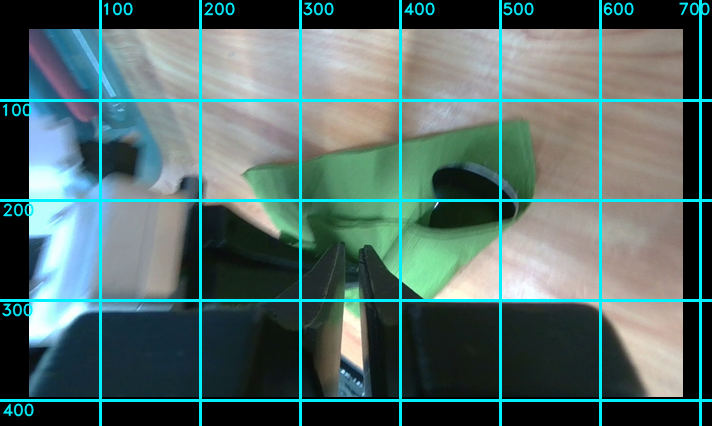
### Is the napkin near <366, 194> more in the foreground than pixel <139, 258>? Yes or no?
No.

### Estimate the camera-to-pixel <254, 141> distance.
23.8 centimetres.

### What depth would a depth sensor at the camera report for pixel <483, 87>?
12.2 centimetres.

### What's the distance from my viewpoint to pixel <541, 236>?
14.3 centimetres.

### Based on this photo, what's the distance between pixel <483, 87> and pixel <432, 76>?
2.1 centimetres.

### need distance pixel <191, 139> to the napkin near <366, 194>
19.7 centimetres.

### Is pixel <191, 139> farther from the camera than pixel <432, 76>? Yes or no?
Yes.

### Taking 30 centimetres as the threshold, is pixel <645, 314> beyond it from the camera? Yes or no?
No.

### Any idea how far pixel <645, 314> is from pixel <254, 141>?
23.7 centimetres.

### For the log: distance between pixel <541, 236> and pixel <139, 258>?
15.4 centimetres.

